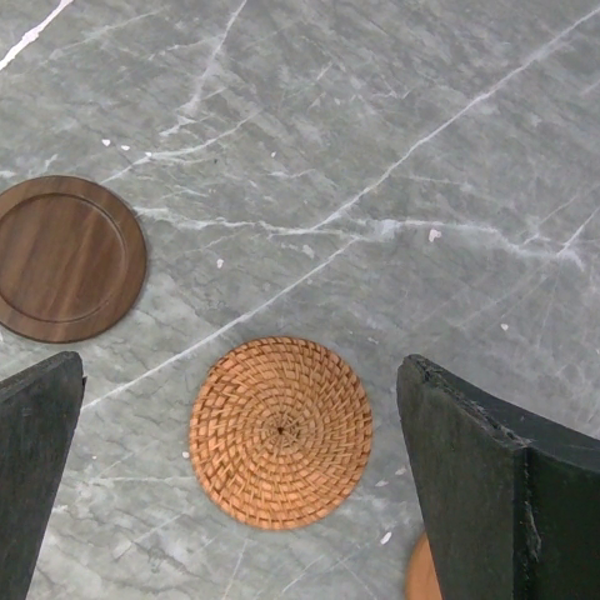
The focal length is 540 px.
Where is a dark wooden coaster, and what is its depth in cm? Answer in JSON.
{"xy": [56, 259], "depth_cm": 28.7}
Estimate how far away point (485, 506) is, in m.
0.09
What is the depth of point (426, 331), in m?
0.34
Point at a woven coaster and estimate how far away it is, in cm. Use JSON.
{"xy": [281, 413], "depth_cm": 30.7}
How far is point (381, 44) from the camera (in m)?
0.36
